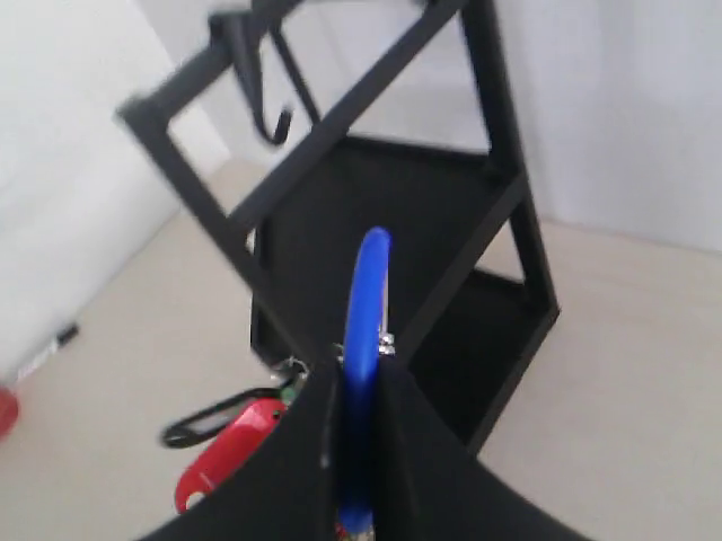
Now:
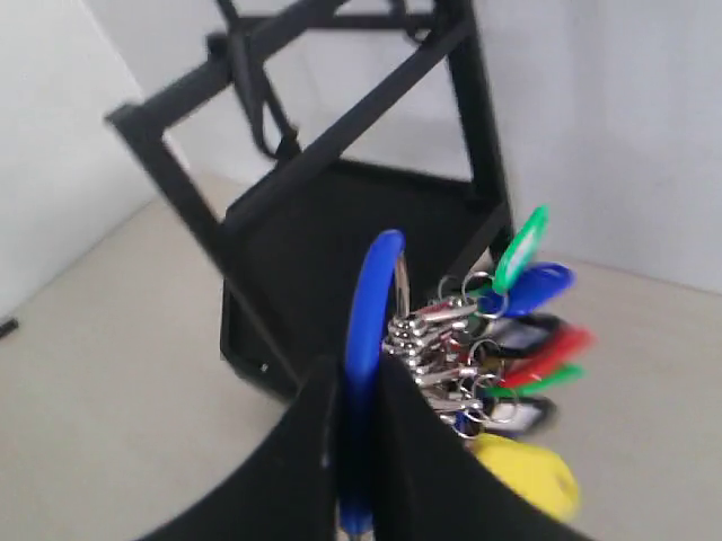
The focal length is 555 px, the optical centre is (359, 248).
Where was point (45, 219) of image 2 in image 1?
[96, 221]
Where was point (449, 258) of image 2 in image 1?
[463, 237]
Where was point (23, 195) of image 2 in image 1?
[74, 200]
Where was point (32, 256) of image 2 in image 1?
[87, 257]
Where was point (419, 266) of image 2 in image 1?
[434, 247]
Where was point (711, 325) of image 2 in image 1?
out of view
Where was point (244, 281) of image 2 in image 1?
[253, 270]
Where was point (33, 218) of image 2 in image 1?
[85, 221]
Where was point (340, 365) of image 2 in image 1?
on the gripper
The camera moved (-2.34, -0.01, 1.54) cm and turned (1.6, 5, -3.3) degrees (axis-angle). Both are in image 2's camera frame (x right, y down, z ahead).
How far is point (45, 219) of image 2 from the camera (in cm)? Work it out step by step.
Match in image 1: (96, 221)
Lens distortion: small
Corrected for the turn = (96, 221) rotated by (-1.6, -5, 3.3) degrees = (36, 218)
Disparity in x = 36 - 45 = -9 px, too small to triangulate
Depth by eye ≈ 82.7 cm
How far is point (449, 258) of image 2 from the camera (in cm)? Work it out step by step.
Match in image 1: (463, 237)
Lens distortion: small
Corrected for the turn = (463, 237) rotated by (-1.6, -5, 3.3) degrees = (414, 257)
Disparity in x = 414 - 449 = -35 px
Pixels from centre = 414 - 359 = 55 px
Depth = (focal length · move right - pixels from centre · move ahead) / disparity = (555 · (-2.34) - 55 · 1.54) / (-35) = (-1298.7 - 84.7) / (-35) = -1383.4 / (-35) = 39.5 cm
